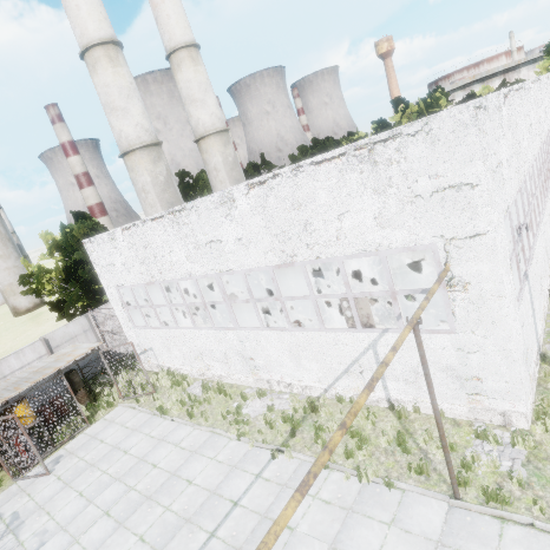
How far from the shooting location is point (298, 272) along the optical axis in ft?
42.7

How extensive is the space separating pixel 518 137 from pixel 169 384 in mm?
17085

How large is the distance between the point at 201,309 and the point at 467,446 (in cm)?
1821

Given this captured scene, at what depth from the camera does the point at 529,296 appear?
456 inches

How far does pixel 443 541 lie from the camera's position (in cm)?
786

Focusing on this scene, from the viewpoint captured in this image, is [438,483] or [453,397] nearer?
[438,483]

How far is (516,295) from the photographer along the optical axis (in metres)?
9.95

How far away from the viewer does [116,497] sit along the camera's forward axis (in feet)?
38.8

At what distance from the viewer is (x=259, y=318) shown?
14.0 meters

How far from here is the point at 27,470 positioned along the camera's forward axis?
46.2 ft

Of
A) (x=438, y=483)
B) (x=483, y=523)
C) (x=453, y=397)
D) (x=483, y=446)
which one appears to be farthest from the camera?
(x=453, y=397)

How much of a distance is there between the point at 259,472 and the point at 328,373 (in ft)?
12.9

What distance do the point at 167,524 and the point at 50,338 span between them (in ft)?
49.5

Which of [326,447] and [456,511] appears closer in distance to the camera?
[326,447]

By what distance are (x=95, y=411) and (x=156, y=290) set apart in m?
7.56

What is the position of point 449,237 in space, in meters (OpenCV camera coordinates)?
(4.01, -0.85, 9.13)

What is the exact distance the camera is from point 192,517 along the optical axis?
1020 centimetres

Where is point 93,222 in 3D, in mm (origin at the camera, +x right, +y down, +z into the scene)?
(-12485, -3567, 25160)

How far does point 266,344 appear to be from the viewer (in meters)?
14.3

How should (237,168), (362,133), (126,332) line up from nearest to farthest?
(126,332), (237,168), (362,133)

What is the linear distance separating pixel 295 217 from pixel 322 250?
1.27 metres

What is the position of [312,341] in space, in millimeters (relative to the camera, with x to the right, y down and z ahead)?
(1213, 2287, 12901)

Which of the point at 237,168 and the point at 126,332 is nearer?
the point at 126,332
